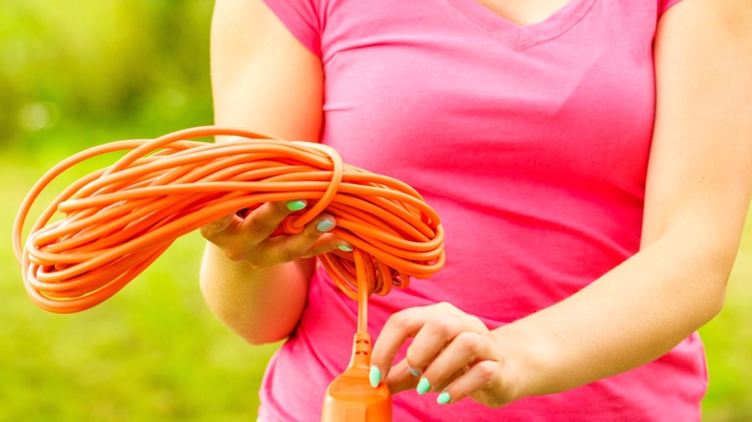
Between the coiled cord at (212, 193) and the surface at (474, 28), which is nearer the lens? the coiled cord at (212, 193)
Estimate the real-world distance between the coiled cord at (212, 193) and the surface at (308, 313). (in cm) 44.0 cm
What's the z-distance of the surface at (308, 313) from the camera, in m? 1.868 m
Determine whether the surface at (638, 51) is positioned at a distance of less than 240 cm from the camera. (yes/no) yes
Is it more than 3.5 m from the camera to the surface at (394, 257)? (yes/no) no
